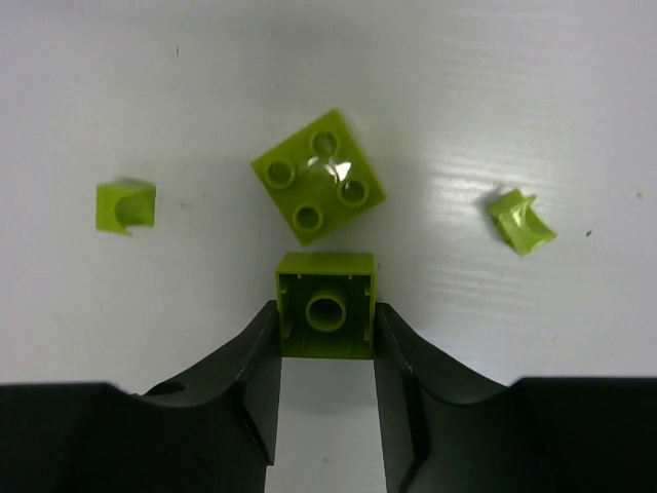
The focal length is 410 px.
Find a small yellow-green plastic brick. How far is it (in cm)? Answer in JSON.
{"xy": [124, 200], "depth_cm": 13.8}
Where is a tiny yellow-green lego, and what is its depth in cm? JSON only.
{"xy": [520, 228], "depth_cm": 12.8}
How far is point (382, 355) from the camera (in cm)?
11.6
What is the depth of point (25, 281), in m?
0.16
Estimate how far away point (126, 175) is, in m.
0.15
